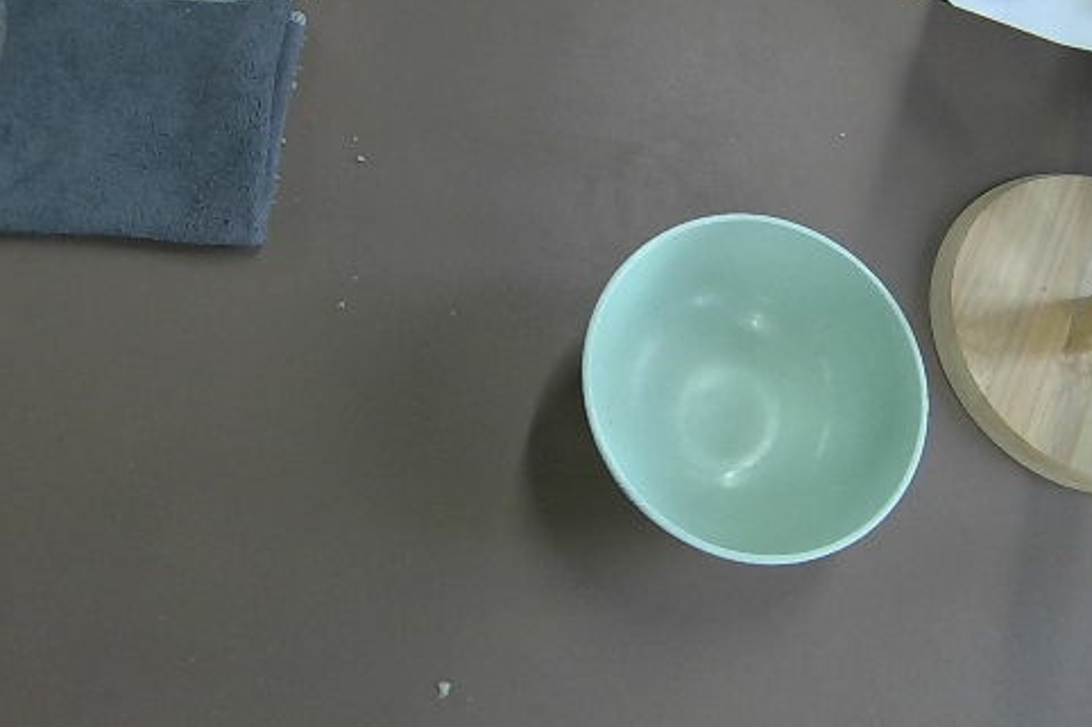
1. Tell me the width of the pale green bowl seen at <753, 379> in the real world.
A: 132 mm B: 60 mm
A
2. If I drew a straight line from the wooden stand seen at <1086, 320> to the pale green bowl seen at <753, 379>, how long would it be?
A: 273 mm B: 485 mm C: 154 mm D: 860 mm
C
